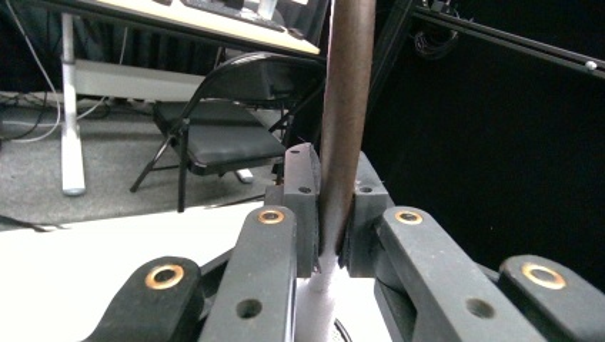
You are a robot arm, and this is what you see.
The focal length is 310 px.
Query: Find the distance between the spot at x=89, y=164 and the camera. (Unit: m) Just the number.
Result: 1.363
Query: What depth would a depth sensor at the camera report for the spot at x=517, y=264, in m? Just the number.
Result: 0.061
Query: The spot at x=129, y=181 or the spot at x=163, y=54: which one is nearer the camera?
Result: spot at x=129, y=181
Query: Say the depth of the spot at x=524, y=71. (Unit: m) Just the number.
Result: 0.941
Query: depth check: the spot at x=203, y=308 beyond the spot at x=159, y=217?
Result: no
Query: How far do you reckon the spot at x=163, y=54 is from the spot at x=203, y=308, in m? Just the number.
Result: 1.818
